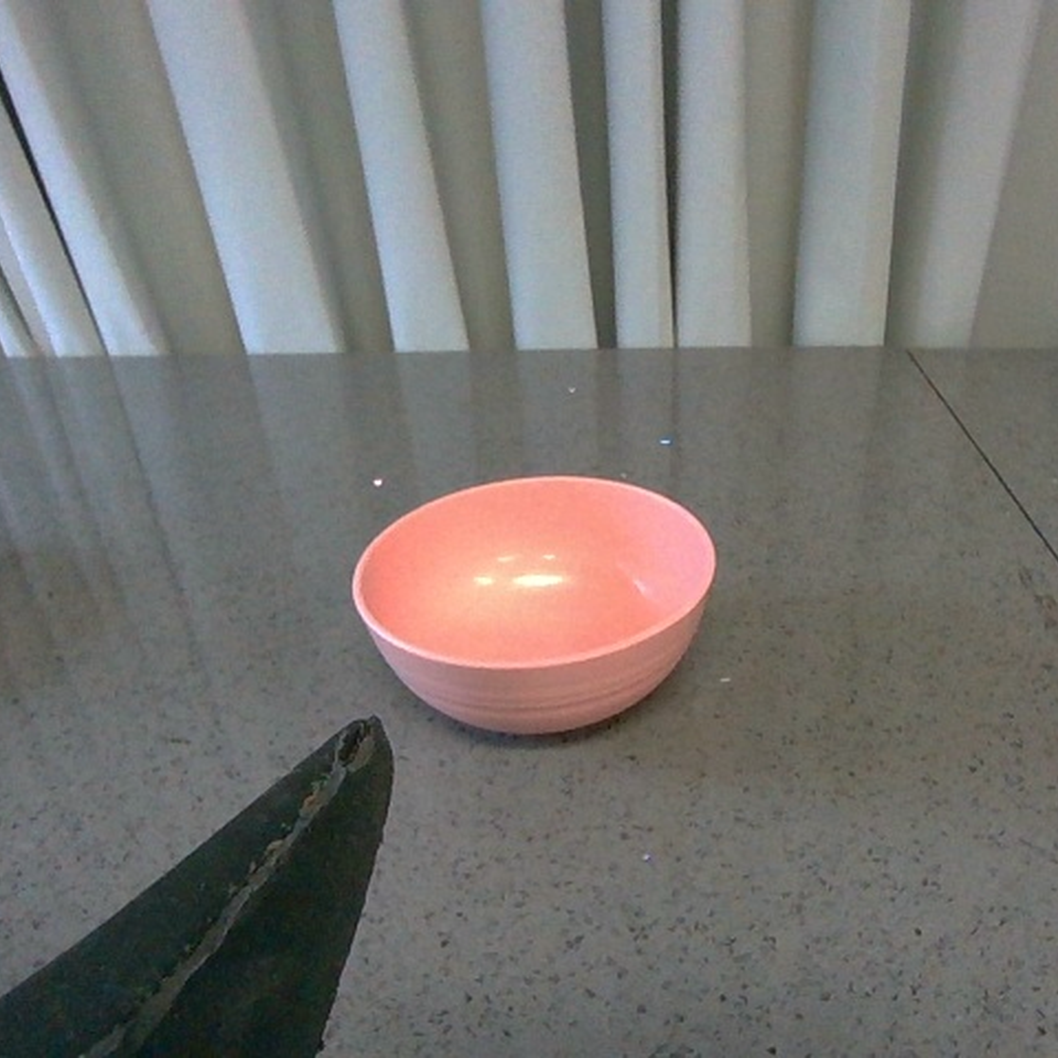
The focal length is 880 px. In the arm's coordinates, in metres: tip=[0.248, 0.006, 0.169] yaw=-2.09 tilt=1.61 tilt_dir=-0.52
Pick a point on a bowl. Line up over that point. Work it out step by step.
Bowl: at (532, 598)
Where the gripper would land: below the image
Offset right in the image ≈ -0.065 m
Offset up in the image ≈ 0.259 m
Image right, in the arm's axes = (cos(yaw), sin(yaw)) = (cos(-2.09), sin(-2.09)) = (-0.496, -0.868)
Image up, in the arm's axes = (-sin(yaw), cos(yaw)) = (0.868, -0.496)
Move = offset right · image right + offset up · image up = -0.065 · (-0.496, -0.868) + 0.259 · (0.868, -0.496) = (0.257, -0.072) m
New position = tip + move = (0.248, 0.006) + (0.257, -0.072) = (0.505, -0.066) m
Length of the move = √(0.257² + (-0.072)²) = 0.267 m
Lined up before moving (within 0.02 m)? 0.267 ≥ 0.02, so no
